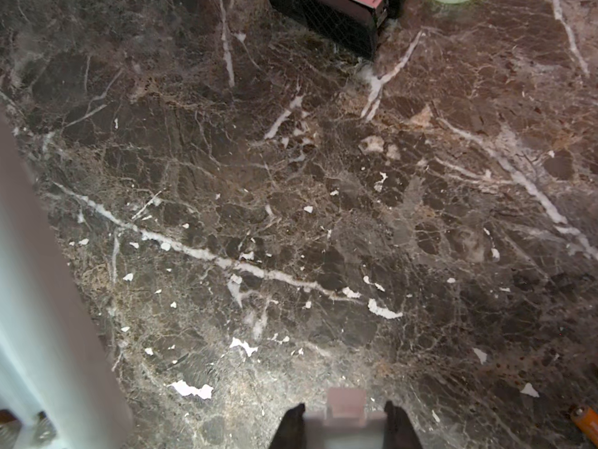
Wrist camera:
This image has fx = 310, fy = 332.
Q1. What distance is the surface at [338, 26] from the camera at? I need it in m.
A1. Estimated at 0.217 metres.

Q2. Not the pixel distance, the real one: how far is the surface at [570, 209] from the black stapler at [333, 1]? I need it in m.
A2. They're about 0.188 metres apart.

Q3. So how far is the surface at [362, 422] from the surface at [338, 26]? I need it in m.
A3. The distance is about 0.225 metres.

Q4. Based on this photo, what's the distance between the surface at [144, 189] and the surface at [411, 213]? I need it in m.
A4. My estimate is 0.206 metres.

Q5. The black stapler at [333, 1] is further than the surface at [570, 209] by how much? I need it in m.
A5. That's about 0.053 metres.

